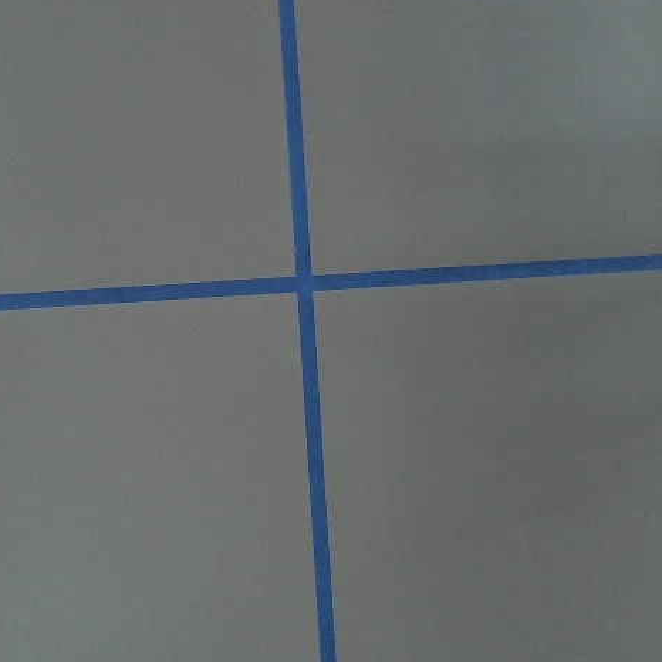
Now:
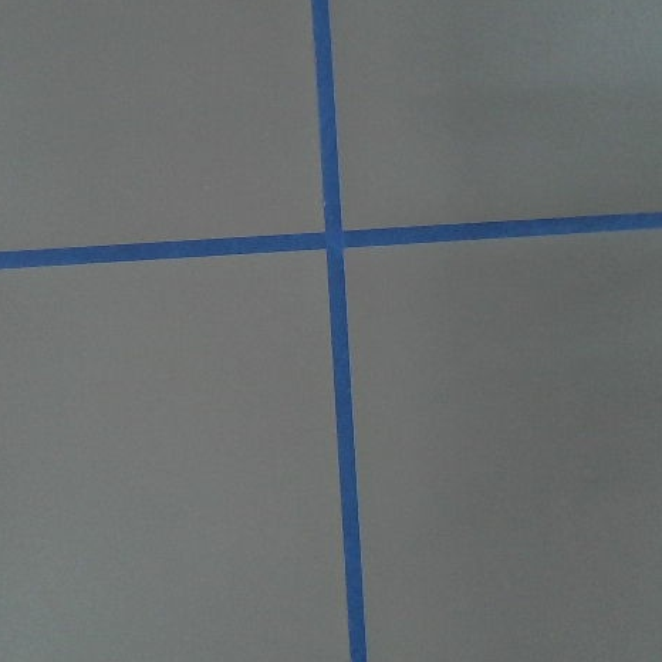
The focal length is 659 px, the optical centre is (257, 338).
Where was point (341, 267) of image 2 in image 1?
[311, 309]
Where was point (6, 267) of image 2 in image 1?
[2, 309]
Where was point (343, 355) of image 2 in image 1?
[313, 390]
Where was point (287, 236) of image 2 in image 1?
[261, 280]
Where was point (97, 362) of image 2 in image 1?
[85, 396]
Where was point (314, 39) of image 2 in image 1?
[286, 100]
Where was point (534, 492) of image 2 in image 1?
[493, 519]
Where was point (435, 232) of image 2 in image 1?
[398, 276]
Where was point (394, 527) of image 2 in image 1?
[361, 552]
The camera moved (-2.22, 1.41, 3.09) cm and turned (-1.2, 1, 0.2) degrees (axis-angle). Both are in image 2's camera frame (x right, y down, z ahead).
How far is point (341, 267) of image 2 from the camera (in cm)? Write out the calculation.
Same point in image 1: (311, 309)
Lens distortion: small
Corrected for the turn = (311, 309) rotated by (1.2, -1, -0.2) degrees = (299, 295)
Parallax in x = 299 − 341 = -42 px
Pixels from centre = 299 − 257 = 42 px
Depth = (focal length × move right − pixels from centre × move ahead) ÷ parallax = (659 × (-2.22) − 42 × 3.09) ÷ (-42) = (-1462.98 − 129.78) ÷ (-42) = -1592.76 ÷ (-42) = 37.9 cm
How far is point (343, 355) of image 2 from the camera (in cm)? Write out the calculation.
Same point in image 1: (313, 390)
Lens distortion: small
Corrected for the turn = (313, 390) rotated by (1.2, -1, -0.2) degrees = (302, 376)
Parallax in x = 302 − 343 = -41 px
Pixels from centre = 302 − 257 = 45 px
Depth = (focal length × move right − pixels from centre × move ahead) ÷ parallax = (659 × (-2.22) − 45 × 3.09) ÷ (-41) = (-1462.98 − 139.05) ÷ (-41) = -1602.03 ÷ (-41) = 39.1 cm
